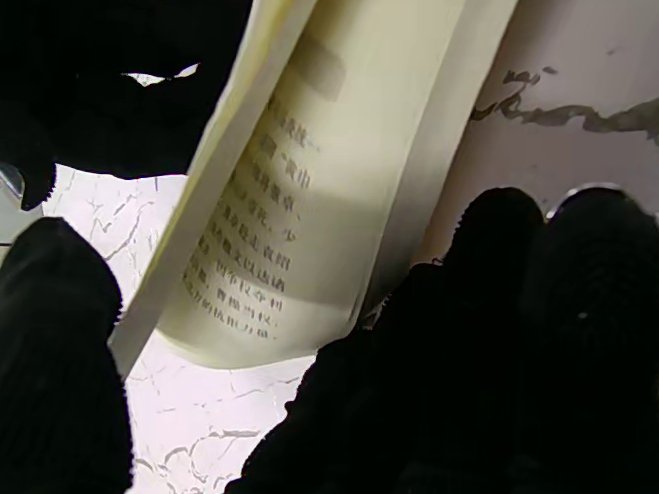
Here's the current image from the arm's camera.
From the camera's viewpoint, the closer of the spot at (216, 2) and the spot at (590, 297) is the spot at (590, 297).
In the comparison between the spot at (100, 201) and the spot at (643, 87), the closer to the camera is the spot at (643, 87).
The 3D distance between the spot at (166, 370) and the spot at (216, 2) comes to 20 centimeters.
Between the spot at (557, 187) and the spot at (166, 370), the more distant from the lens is the spot at (166, 370).
